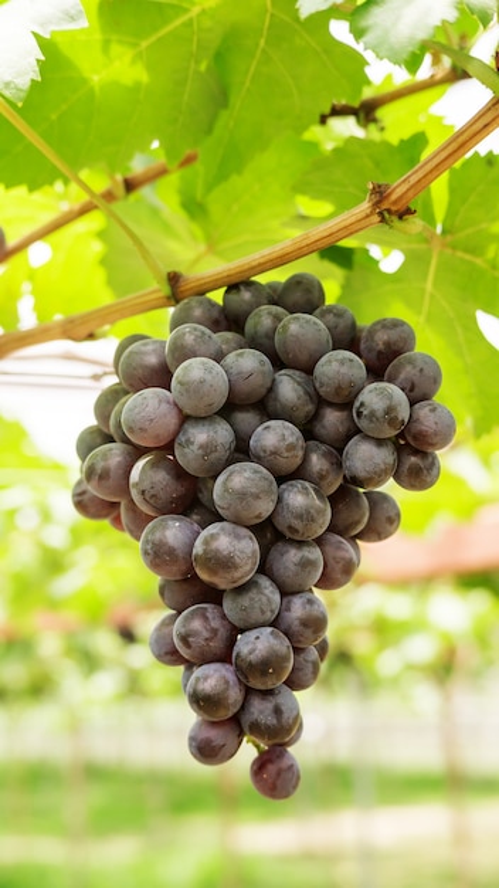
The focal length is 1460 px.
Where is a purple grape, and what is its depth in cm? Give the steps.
Location: (275, 773)
Edges: (268, 748), (282, 797)
Apparent size = √((282 − 268)² + (797 − 748)²) = 51 px
Physical size ≈ 2.1 cm
Depth = focal length × physical size ÷ apparent size = 1460 × 2.1 ÷ 51 = 60.1 cm
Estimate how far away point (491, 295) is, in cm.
73.3
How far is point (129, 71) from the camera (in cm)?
70.3
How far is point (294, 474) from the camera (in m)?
0.607
